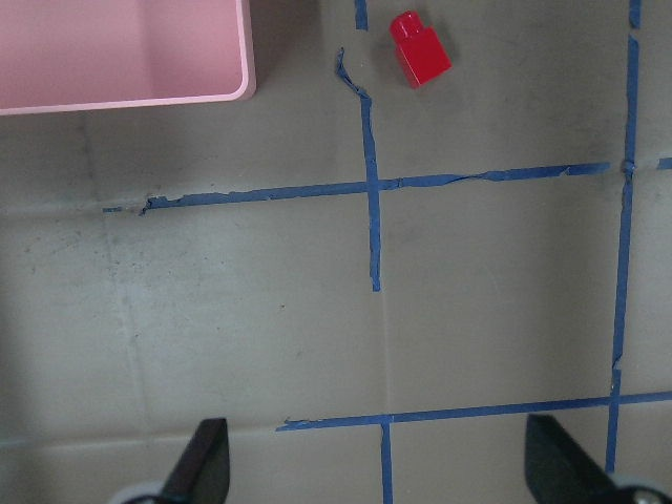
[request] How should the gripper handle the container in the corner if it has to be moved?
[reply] Grip it gently by the rim and keep it level.
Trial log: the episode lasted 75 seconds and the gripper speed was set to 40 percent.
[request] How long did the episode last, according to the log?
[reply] 75 seconds
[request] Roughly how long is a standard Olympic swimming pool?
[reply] An Olympic swimming pool is 50 metres long.
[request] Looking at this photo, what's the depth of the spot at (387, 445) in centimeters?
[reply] 51.0 centimeters or so.
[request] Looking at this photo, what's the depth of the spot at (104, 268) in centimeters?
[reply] I'd say 45.9 centimeters.
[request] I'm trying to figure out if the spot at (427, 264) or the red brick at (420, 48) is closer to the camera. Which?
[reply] It looks like the red brick at (420, 48) is nearer.
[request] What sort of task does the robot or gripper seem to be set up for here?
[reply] Picking up and placing an object
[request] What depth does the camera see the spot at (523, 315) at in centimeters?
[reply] About 48.0 centimeters from the camera.
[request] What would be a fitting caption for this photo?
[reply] A gripper hovers over a taped surface with a small red object and a pink bin.
